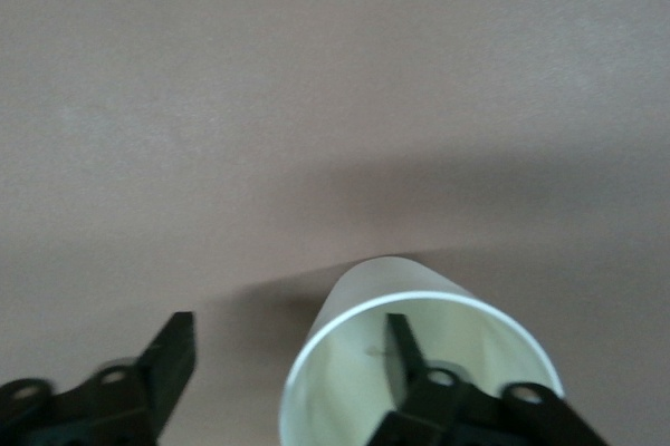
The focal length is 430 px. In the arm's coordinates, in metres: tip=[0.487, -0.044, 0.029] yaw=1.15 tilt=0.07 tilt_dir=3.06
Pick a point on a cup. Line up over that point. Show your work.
Cup: at (336, 400)
Spot straight below the gripper: (289, 346)
Offset right in the image ≈ 0.018 m
Offset up in the image ≈ -0.028 m
Image right, in the arm's axes = (cos(yaw), sin(yaw)) = (cos(1.15), sin(1.15)) = (0.408, 0.913)
Image up, in the arm's axes = (-sin(yaw), cos(yaw)) = (-0.913, 0.408)
Move = offset right * image right + offset up * image up = 0.018 * (0.408, 0.913) + (-0.028) * (-0.913, 0.408) = (0.033, 0.005) m
New position = tip + move = (0.487, -0.044) + (0.033, 0.005) = (0.520, -0.039) m
Distance to move = sqrt(0.033^2 + 0.005^2) = 0.033 m
Lined up before the move (within 0.02 m)? 0.033 >= 0.02, so no
